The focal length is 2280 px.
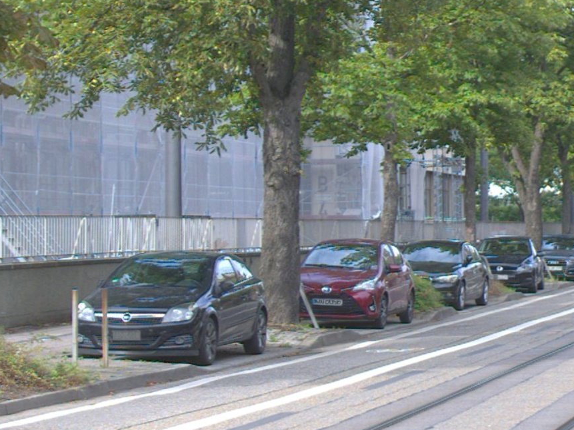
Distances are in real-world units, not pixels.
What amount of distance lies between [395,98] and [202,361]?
20.5 m

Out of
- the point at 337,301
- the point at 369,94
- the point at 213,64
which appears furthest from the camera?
the point at 369,94

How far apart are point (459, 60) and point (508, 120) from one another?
7742mm

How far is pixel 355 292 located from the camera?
38040 mm

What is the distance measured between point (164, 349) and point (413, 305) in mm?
11890

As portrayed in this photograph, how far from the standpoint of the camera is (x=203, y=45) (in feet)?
107

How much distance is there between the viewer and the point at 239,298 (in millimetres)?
29095

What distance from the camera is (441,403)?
795 inches

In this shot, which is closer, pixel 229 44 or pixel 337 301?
pixel 229 44

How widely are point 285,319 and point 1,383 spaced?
13.0 m

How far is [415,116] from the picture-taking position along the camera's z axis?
44.5 metres

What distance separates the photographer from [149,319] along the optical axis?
28.1 m

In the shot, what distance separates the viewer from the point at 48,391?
2229cm

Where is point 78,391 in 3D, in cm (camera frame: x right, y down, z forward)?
(-205, 173, 2253)

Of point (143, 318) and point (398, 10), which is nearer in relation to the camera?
point (143, 318)

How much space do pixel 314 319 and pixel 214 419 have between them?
15865 mm

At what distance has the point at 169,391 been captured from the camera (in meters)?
23.3

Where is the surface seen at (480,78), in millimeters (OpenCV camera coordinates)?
(4569, -3217, 53928)

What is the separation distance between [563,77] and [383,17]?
865 inches

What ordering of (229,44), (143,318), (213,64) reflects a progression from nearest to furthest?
(143,318) → (229,44) → (213,64)

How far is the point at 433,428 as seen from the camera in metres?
17.6

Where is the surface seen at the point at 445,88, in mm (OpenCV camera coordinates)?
(3218, -2546, 46343)

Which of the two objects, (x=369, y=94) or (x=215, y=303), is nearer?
(x=215, y=303)
